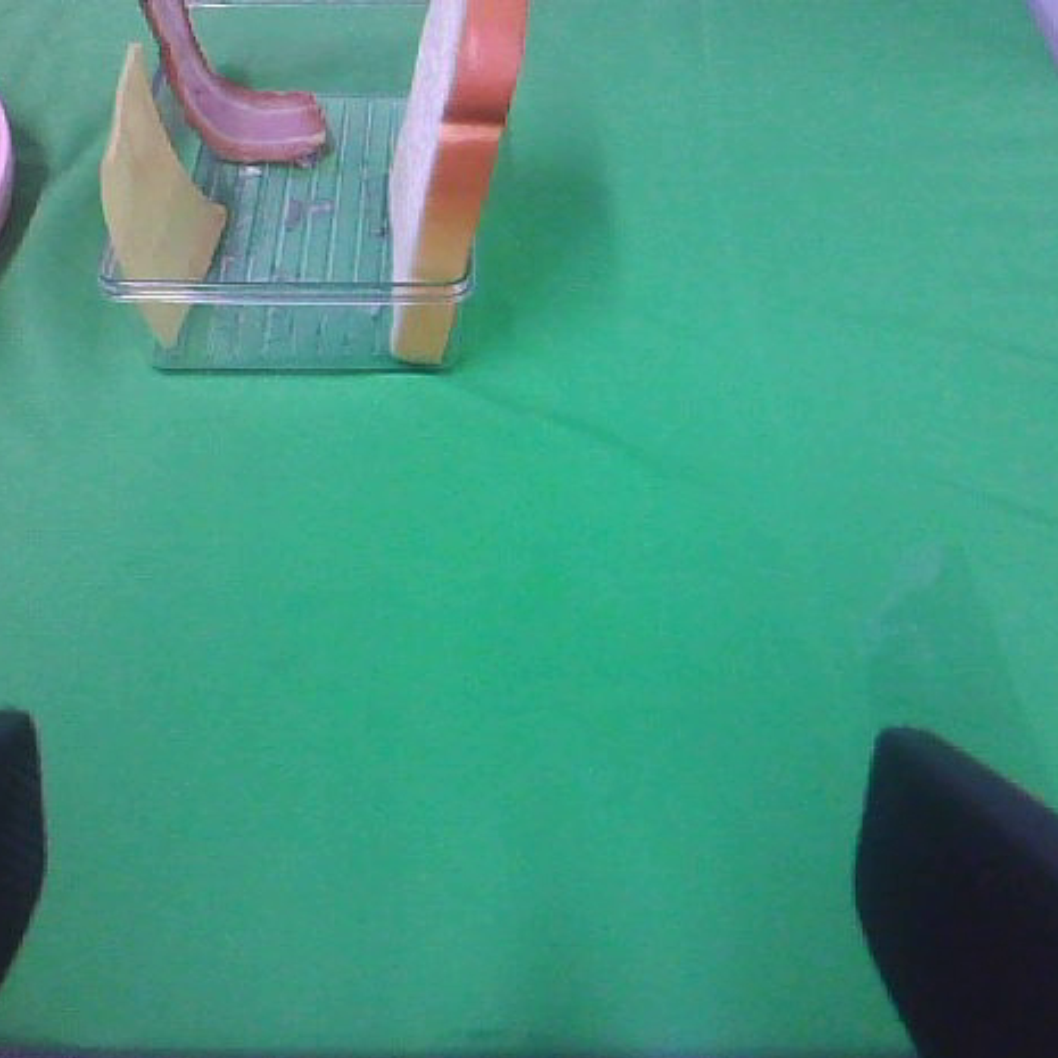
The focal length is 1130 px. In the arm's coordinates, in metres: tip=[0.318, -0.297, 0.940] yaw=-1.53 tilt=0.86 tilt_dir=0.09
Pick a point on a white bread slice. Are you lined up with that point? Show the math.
White bread slice: at (469, 58)
Spot straight below the gripper: (493, 997)
Gap right in the picture ≈ 0.001 m
Gap up in the picture ≈ 0.251 m
Picture right, in the arm's axes = (cos(yaw), sin(yaw)) = (cos(-1.53), sin(-1.53)) = (0.041, -0.999)
Picture up, in the arm's axes = (-sin(yaw), cos(yaw)) = (0.999, 0.041)
Move = gap right × picture right + gap up × picture up = 0.001 × (0.041, -0.999) + 0.251 × (0.999, 0.041) = (0.251, 0.009) m
Target = tip + move = (0.318, -0.297) + (0.251, 0.009) = (0.569, -0.288) m
Distance to move = √(0.251² + 0.009²) = 0.251 m
Lined up (within 0.02 m)? 0.251 ≥ 0.02, so no
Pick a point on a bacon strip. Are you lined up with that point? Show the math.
Bacon strip: at (246, 126)
Spot straight below the gripper: (493, 997)
Gap right in the picture ≈ -0.100 m
Gap up in the picture ≈ 0.359 m
Picture right, in the arm's axes = (cos(yaw), sin(yaw)) = (cos(-1.53), sin(-1.53)) = (0.041, -0.999)
Picture up, in the arm's axes = (-sin(yaw), cos(yaw)) = (0.999, 0.041)
Move = gap right × picture right + gap up × picture up = -0.100 × (0.041, -0.999) + 0.359 × (0.999, 0.041) = (0.355, 0.115) m
Target = tip + move = (0.318, -0.297) + (0.355, 0.115) = (0.673, -0.182) m
Distance to move = √(0.355² + 0.115²) = 0.373 m
Lined up (within 0.02 m)? 0.373 ≥ 0.02, so no
